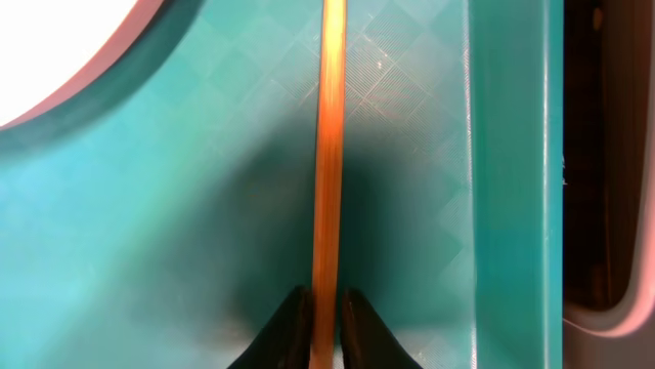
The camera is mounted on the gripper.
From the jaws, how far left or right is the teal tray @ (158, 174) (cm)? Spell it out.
Left: five centimetres.
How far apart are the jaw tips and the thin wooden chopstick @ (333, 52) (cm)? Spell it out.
Seven centimetres.
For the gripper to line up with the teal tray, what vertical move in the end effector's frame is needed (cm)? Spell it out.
Up: three centimetres.
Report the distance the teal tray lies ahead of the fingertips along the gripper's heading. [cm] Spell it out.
Two centimetres.
